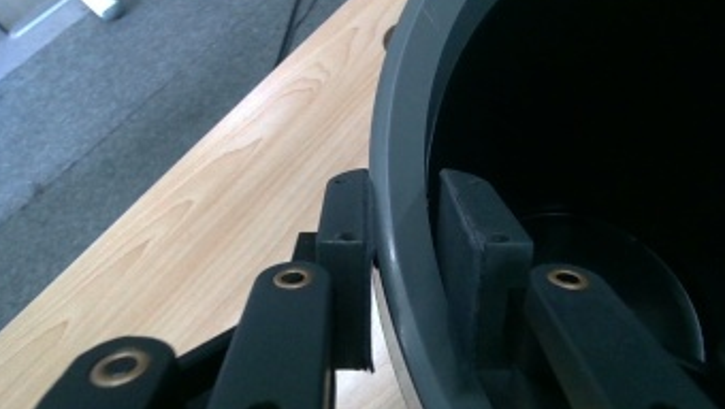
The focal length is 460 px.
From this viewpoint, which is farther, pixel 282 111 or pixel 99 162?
pixel 99 162

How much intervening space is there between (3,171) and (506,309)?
1.494 meters

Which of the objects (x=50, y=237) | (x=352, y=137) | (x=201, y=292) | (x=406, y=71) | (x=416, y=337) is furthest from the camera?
(x=50, y=237)

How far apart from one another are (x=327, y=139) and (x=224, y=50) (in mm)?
1002

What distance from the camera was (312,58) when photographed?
18.55 inches

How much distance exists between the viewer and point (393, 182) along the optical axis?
0.103 m

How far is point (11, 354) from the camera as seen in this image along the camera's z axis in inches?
15.17

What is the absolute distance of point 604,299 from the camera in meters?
0.068

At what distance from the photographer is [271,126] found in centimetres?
44.5

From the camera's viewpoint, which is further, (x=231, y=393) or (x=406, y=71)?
(x=406, y=71)

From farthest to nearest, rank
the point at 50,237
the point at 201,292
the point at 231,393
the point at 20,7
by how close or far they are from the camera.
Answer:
the point at 20,7 > the point at 50,237 > the point at 201,292 > the point at 231,393

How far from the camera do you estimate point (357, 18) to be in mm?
486

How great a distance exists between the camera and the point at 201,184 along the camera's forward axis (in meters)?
0.428

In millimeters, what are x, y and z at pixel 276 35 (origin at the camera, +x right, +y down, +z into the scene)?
(-237, -467, 1299)

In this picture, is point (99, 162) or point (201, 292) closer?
point (201, 292)

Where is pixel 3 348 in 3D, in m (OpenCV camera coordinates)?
(-0.301, 0.121, 0.388)

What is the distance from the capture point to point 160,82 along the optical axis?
127.9 cm

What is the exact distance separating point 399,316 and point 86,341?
0.387 metres

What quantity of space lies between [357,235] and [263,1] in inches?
56.22

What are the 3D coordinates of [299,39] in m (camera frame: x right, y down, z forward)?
(-0.170, -0.451, 1.284)

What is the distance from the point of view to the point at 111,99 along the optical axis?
1276 mm

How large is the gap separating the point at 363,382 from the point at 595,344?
0.310 metres

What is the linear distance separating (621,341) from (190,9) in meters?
1.530
